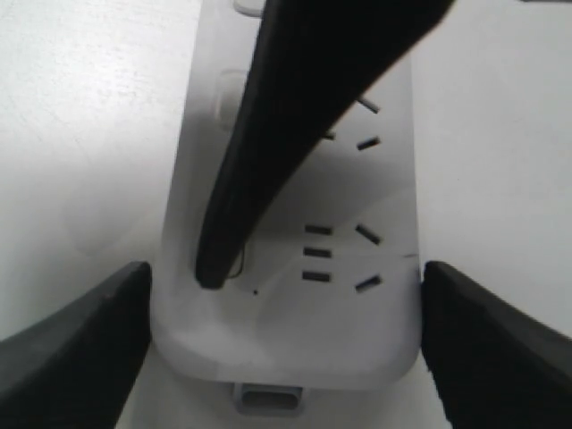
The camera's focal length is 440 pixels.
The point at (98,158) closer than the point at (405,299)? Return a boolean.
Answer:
false
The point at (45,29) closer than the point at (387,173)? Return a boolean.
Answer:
false
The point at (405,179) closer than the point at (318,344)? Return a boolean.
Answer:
false
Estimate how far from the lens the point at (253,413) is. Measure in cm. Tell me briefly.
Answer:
The z-distance from the camera to the point at (253,413) is 11.8 centimeters.
